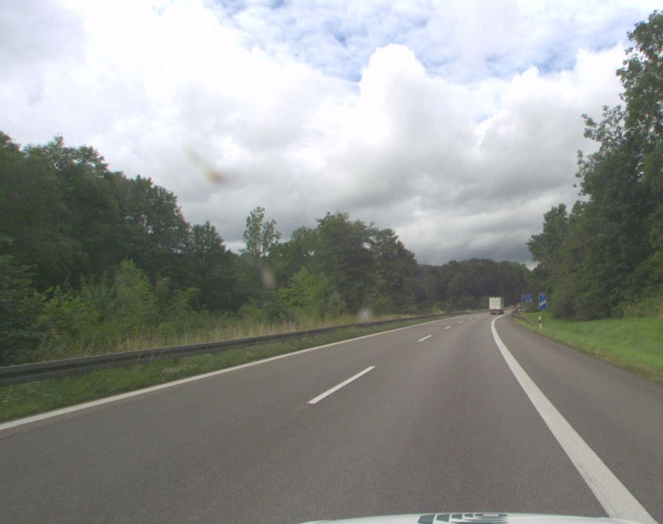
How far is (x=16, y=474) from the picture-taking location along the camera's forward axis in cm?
591

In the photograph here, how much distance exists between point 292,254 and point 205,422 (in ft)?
246

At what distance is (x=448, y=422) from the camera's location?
711 cm

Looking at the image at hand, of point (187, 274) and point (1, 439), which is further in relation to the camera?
point (187, 274)

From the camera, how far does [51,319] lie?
15.1m

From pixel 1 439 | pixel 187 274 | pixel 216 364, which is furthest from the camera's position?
pixel 187 274

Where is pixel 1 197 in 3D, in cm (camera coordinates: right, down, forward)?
(-1572, -299, 3206)

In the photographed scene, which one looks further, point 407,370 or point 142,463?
point 407,370

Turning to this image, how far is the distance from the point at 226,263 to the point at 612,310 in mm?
52563

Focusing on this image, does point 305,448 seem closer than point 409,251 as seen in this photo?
Yes

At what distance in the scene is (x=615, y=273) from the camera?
3644 centimetres

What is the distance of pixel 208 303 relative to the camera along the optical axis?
73.6 metres

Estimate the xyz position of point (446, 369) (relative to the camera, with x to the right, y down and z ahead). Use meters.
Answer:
(2.97, 2.70, 13.47)

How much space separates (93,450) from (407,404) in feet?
13.9

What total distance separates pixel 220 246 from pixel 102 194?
16015 millimetres

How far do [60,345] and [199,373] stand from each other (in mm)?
3479

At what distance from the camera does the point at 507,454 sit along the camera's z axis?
5.30m

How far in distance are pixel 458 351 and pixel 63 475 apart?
15.3 m

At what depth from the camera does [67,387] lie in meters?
10.9

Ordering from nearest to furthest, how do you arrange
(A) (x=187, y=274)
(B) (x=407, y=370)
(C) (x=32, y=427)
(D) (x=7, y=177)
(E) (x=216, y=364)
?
1. (C) (x=32, y=427)
2. (B) (x=407, y=370)
3. (E) (x=216, y=364)
4. (D) (x=7, y=177)
5. (A) (x=187, y=274)

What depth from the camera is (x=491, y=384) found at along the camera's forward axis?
1042 centimetres

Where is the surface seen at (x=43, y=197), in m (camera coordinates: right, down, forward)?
(-14.41, -3.16, 33.24)

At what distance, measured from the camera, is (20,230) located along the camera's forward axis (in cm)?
3201
